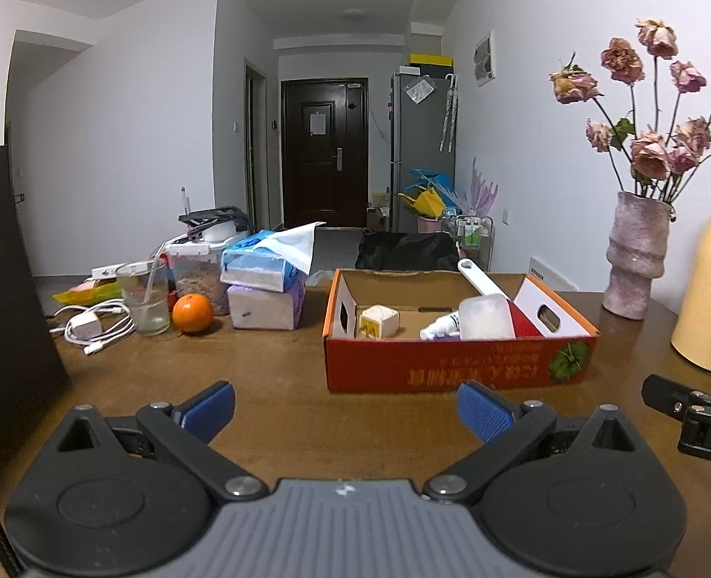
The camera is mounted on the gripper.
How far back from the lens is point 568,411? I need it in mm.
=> Looking through the camera, point 568,411 is about 325 millimetres away.
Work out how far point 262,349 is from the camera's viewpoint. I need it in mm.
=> Along the camera's viewing axis, point 262,349 is 459 millimetres out.
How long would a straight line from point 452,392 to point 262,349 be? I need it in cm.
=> The segment joining point 452,392 and point 262,349 has a length of 25.4 centimetres.
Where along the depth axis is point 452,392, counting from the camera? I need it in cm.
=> Point 452,392 appears at a camera distance of 37.2 centimetres.
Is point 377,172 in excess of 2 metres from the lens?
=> yes
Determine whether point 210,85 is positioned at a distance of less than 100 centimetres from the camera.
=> no
